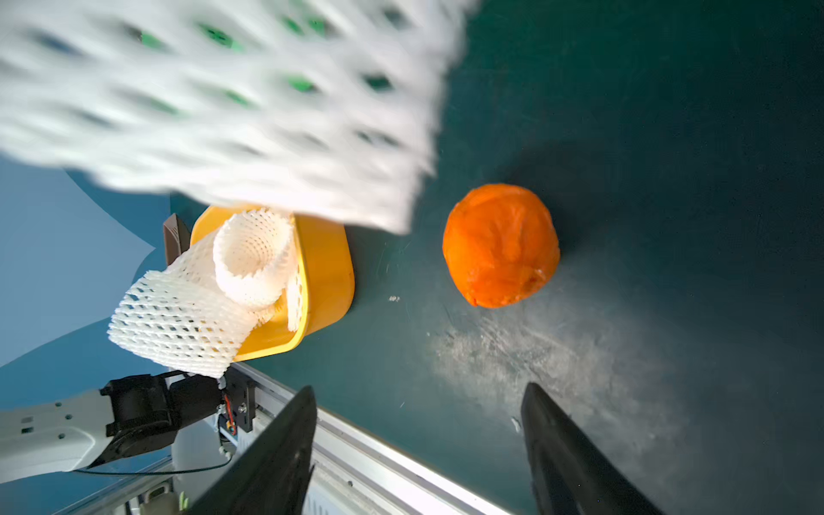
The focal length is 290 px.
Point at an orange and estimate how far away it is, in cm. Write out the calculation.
Pixel: (502, 252)
Opposite edges: (446, 262), (552, 226)
Apparent span = √((552 - 446)² + (262 - 226)²) = 112 px
Actual span ≈ 5.8 cm
Distance from the camera = focal length · actual span / apparent span = 290 · 5.8 / 112 = 15.0 cm
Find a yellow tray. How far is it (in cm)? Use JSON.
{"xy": [324, 260], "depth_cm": 25.5}
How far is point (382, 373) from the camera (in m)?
0.273
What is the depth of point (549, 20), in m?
0.182
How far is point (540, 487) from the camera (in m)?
0.079
